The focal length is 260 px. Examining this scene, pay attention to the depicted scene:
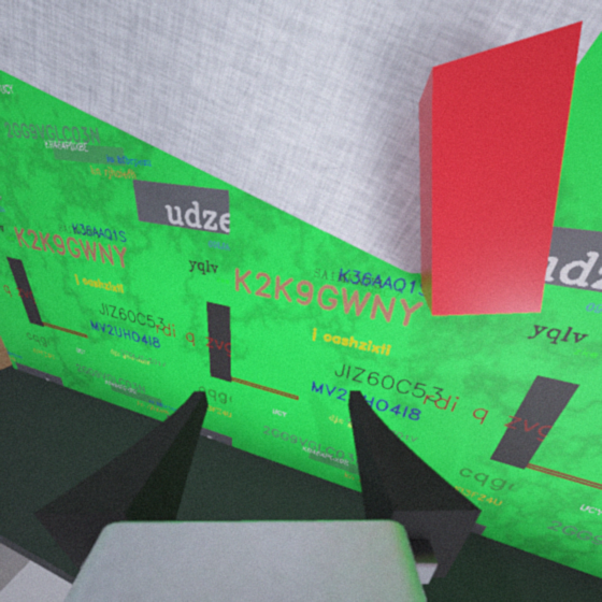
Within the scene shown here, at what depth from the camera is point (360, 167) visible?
0.177 metres

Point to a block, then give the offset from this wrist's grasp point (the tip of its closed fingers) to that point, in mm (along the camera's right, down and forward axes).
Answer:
(493, 172), offset (102, -109, -9)

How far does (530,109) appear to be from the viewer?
11.0cm

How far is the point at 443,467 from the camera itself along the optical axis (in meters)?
0.247

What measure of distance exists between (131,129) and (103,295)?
0.180 m

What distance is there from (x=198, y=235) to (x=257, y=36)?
0.479ft

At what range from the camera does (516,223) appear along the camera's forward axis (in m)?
0.126

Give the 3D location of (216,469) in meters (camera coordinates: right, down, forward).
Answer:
(-0.098, 0.195, 0.299)

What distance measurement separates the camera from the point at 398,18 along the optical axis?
0.480 feet

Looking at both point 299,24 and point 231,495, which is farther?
point 231,495

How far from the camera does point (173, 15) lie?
177 millimetres

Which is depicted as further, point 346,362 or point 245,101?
point 346,362

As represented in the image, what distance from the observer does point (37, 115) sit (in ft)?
0.775

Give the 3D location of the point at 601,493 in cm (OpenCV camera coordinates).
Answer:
(24.8, 15.9, 21.3)

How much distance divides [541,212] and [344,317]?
13.7 cm

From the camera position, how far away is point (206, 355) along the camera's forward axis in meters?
0.283

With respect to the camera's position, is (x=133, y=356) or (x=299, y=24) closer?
(x=299, y=24)

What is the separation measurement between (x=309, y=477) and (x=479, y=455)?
179mm
